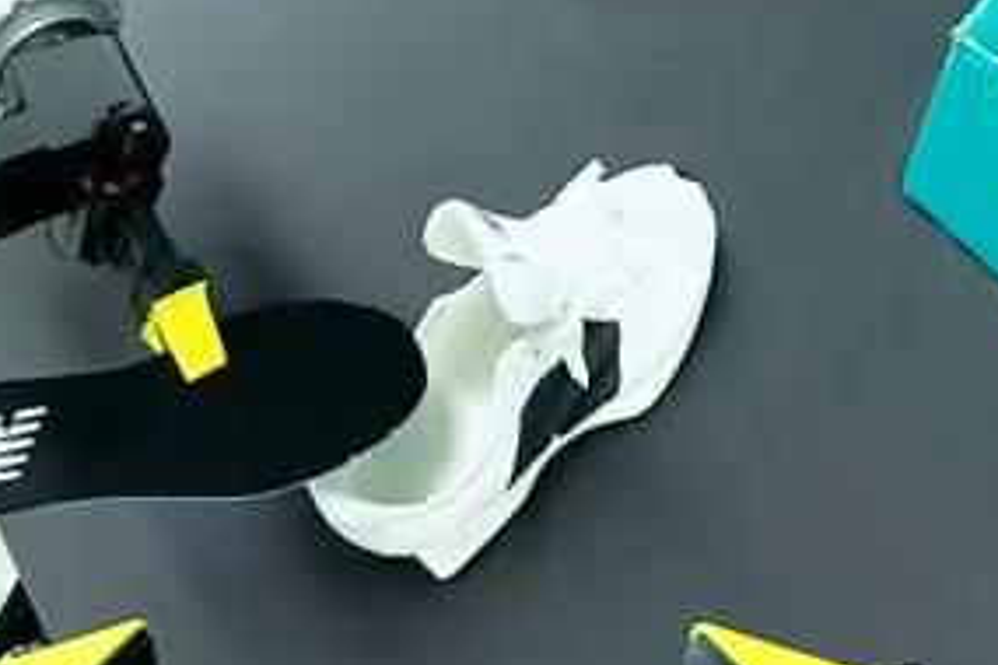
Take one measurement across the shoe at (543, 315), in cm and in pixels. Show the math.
Physical span ≈ 24.6 cm
Edge pixels: (431, 570), (605, 177)
Apparent span = √((605 - 431)² + (570 - 177)²) = 430 px
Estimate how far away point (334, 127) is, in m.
0.578
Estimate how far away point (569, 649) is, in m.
0.396
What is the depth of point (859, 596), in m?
0.351
